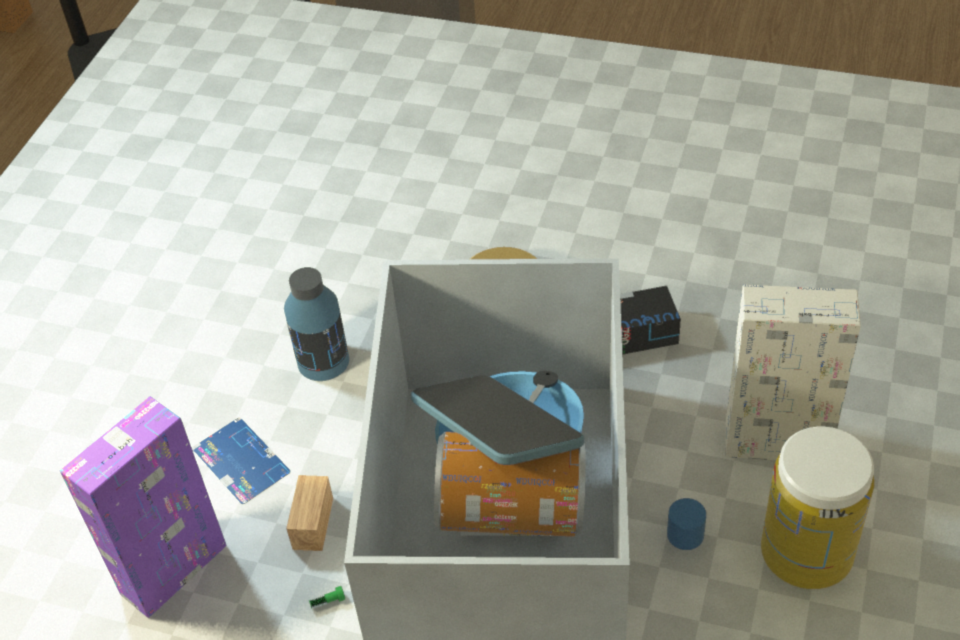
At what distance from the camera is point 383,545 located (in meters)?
1.10

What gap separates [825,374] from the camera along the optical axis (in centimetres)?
109.9

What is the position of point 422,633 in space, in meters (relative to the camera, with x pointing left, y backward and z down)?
(0.043, -1.017, 0.237)

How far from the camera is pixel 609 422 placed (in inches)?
48.32

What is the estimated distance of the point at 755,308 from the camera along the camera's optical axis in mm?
1069

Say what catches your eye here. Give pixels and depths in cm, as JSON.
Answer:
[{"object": "card", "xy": [241, 460], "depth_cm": 122.5}, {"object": "key", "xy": [543, 383], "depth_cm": 112.3}]

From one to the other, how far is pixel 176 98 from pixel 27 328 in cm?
37.4

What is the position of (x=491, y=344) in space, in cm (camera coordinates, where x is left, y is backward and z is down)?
(-1.0, -121.5, 2.2)

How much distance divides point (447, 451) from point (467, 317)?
0.730 feet

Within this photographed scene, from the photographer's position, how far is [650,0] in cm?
316.1

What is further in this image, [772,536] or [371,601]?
[772,536]

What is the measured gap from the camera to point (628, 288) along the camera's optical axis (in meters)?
1.34

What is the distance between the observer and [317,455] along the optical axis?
122.5cm

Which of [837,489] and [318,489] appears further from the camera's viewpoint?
[318,489]

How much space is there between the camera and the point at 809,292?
107.7cm

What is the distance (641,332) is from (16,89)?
7.344 ft

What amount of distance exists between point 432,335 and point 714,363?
0.896 ft

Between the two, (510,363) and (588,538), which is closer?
(588,538)
